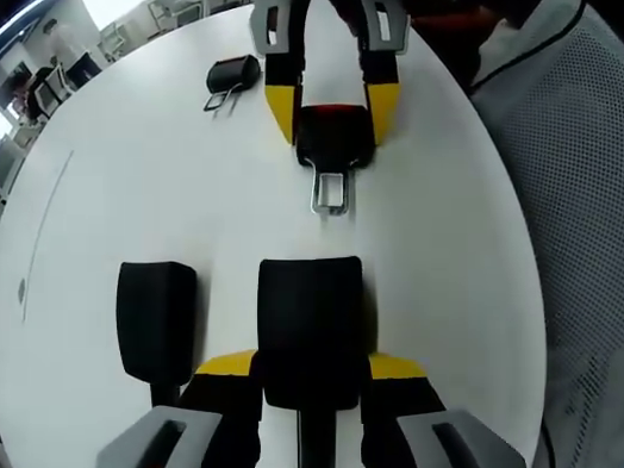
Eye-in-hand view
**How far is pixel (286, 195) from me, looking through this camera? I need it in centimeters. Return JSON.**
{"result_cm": 16.6}

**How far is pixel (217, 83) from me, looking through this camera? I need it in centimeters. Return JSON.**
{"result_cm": 21.1}

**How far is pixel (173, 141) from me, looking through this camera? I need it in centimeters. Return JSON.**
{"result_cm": 20.7}

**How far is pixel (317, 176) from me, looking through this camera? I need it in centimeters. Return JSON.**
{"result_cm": 15.7}

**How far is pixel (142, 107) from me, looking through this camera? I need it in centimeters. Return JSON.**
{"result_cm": 25.0}

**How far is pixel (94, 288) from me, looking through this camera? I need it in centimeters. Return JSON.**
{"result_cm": 15.6}

